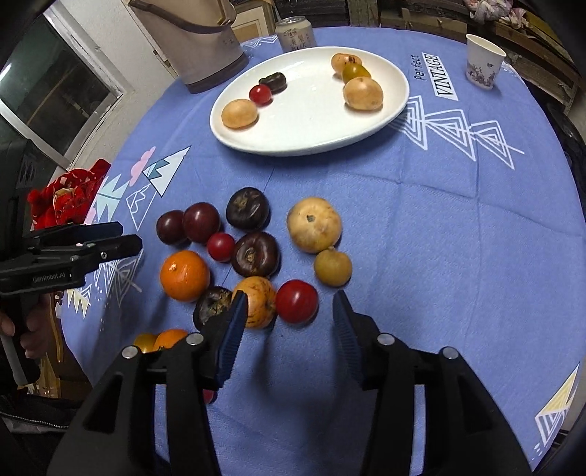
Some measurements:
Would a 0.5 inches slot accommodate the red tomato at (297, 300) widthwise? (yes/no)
no
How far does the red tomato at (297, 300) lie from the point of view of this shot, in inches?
6.0 inches
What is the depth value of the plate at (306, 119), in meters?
0.238 meters
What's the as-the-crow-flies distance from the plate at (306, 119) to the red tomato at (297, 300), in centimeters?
20.3 centimeters
